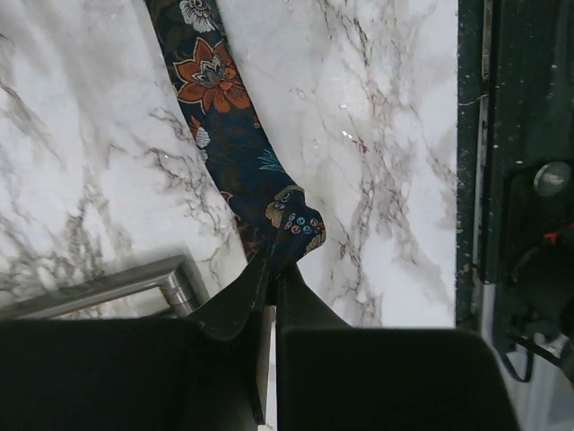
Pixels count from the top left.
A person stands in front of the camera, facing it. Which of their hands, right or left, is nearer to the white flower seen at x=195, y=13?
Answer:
right
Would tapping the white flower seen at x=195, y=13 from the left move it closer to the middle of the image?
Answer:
yes
